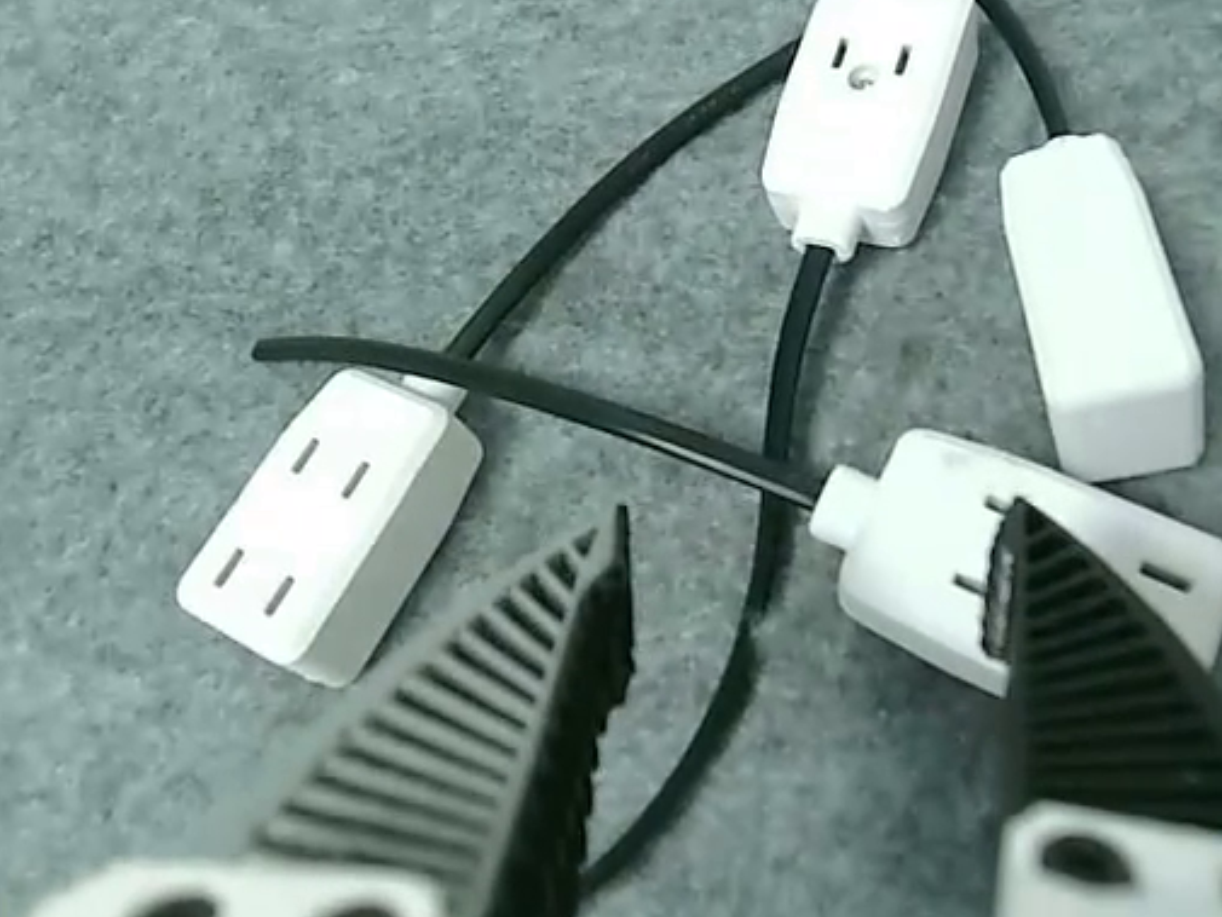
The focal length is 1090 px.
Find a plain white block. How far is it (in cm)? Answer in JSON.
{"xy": [1099, 301], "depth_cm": 15.7}
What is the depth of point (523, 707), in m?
0.088
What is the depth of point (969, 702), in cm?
16.4
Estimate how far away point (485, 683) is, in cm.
9.1
